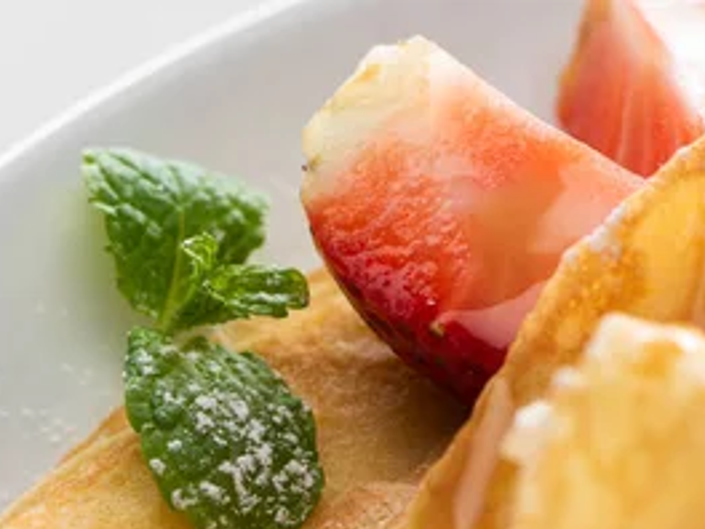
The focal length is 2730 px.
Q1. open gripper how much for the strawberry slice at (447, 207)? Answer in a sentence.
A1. The width of the strawberry slice at (447, 207) is 2.5 cm.

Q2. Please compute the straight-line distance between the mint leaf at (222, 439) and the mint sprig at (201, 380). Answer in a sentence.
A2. The actual distance between the mint leaf at (222, 439) and the mint sprig at (201, 380) is close to 0.7 cm.

